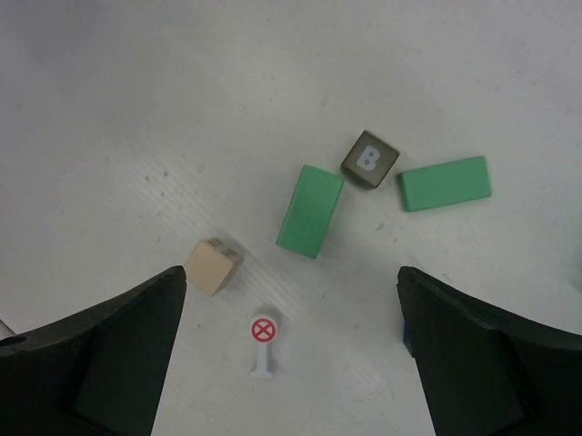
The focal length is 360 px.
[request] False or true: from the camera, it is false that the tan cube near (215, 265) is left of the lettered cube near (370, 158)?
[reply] False.
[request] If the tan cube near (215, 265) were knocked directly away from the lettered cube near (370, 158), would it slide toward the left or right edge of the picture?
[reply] Left.
